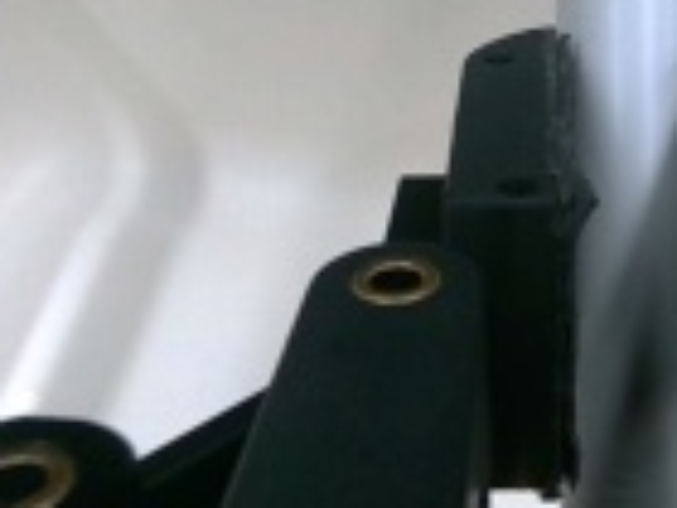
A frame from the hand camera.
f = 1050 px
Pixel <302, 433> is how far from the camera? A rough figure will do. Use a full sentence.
Pixel <302, 433> appears at a camera distance of 6 centimetres.
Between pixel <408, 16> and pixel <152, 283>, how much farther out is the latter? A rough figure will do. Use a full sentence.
With pixel <408, 16> set to zero depth, pixel <152, 283> sits at 5 centimetres.
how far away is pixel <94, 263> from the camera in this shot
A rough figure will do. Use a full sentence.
The z-distance from the camera to pixel <94, 263> is 29 centimetres.
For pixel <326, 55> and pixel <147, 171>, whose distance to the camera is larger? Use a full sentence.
Between pixel <147, 171> and pixel <326, 55>, the one that lies farther from the camera is pixel <147, 171>.
